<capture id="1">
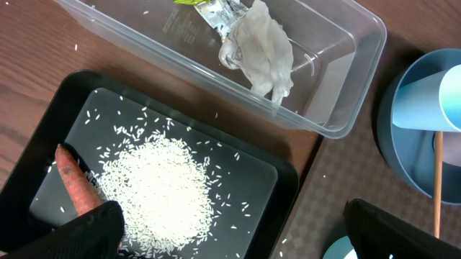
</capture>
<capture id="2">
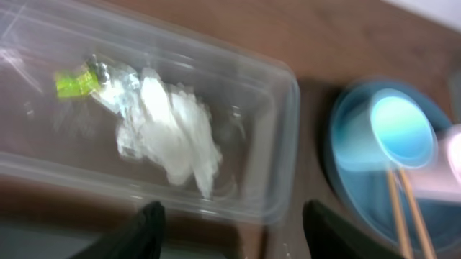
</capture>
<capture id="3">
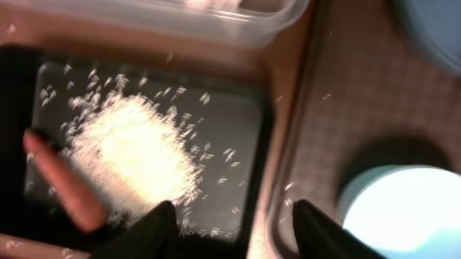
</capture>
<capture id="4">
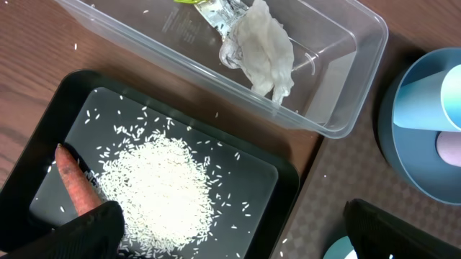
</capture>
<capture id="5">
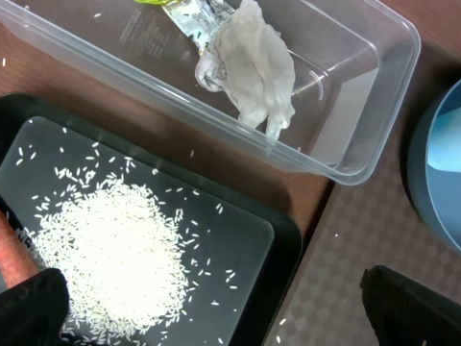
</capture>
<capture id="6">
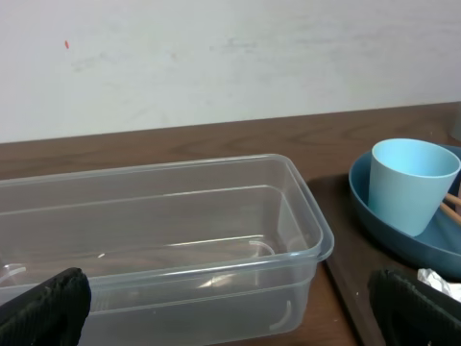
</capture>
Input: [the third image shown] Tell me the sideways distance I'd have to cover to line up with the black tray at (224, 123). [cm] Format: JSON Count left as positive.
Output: {"left_cm": 0.8}
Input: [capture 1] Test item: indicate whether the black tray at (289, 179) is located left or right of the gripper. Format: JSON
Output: {"value": "right"}
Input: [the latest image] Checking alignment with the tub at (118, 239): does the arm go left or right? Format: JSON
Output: {"value": "left"}
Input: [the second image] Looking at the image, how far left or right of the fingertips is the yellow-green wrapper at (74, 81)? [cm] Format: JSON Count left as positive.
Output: {"left_cm": 15.0}
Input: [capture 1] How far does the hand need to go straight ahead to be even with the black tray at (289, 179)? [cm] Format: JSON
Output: {"value_cm": 16.2}
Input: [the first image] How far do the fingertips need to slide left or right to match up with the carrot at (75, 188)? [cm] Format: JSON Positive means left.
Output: {"left_cm": 16.2}
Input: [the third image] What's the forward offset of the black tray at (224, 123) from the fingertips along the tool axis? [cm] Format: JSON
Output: {"value_cm": 15.2}
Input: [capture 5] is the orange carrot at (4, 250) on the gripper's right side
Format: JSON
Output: {"value": false}
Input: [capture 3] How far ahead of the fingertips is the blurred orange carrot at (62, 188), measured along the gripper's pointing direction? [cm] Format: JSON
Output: {"value_cm": 11.7}
